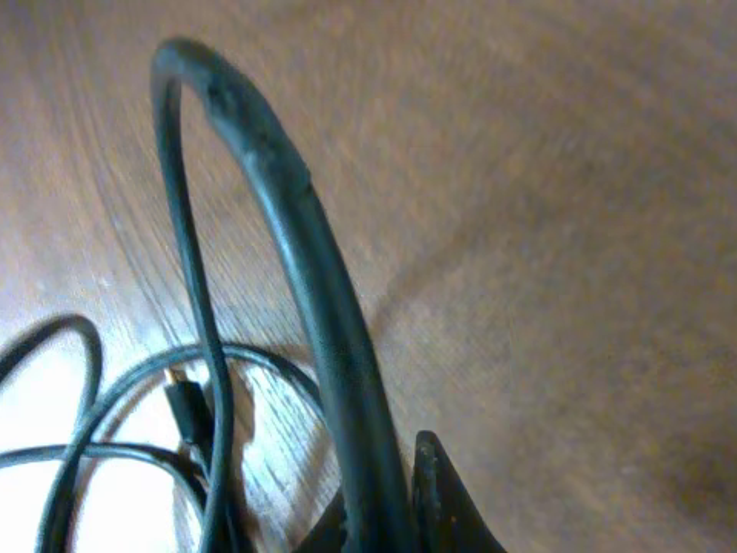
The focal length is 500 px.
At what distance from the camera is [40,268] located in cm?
28.7

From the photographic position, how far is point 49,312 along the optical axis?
268mm

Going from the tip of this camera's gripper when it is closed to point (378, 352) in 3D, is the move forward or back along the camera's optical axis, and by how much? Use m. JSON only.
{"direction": "forward", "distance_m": 0.063}

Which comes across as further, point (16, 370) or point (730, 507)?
point (16, 370)

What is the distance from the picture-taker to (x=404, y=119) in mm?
178

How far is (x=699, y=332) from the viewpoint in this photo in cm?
11.2

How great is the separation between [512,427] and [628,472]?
1.16 inches

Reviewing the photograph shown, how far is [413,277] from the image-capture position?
6.23 inches

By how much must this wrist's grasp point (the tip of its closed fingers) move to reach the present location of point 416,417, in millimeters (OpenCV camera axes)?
(7, 6, 50)

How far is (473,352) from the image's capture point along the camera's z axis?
5.54 inches

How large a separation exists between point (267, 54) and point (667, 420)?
0.706ft

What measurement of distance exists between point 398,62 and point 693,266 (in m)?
0.126

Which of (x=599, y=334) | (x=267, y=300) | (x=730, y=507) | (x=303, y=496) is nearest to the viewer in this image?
(x=730, y=507)

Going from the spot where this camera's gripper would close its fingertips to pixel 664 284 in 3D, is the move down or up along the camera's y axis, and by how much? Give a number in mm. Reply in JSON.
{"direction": "up", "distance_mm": 32}

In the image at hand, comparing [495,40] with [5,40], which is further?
[5,40]

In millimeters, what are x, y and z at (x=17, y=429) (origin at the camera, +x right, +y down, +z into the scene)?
(-169, 74, 254)

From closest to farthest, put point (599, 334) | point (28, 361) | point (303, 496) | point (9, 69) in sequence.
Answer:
point (599, 334)
point (303, 496)
point (28, 361)
point (9, 69)

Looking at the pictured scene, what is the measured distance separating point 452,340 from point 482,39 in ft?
0.343

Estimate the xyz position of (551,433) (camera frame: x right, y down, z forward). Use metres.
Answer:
(0.047, 0.040, 0.124)

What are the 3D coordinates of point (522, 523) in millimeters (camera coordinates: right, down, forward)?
(39, 62, 122)

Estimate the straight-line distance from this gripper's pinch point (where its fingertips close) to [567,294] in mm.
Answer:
66

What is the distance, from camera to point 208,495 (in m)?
0.170

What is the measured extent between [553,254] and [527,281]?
1.1 centimetres

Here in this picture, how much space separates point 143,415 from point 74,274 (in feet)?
0.339

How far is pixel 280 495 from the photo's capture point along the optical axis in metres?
0.163

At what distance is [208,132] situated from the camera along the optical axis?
236 mm

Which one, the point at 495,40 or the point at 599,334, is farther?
the point at 495,40
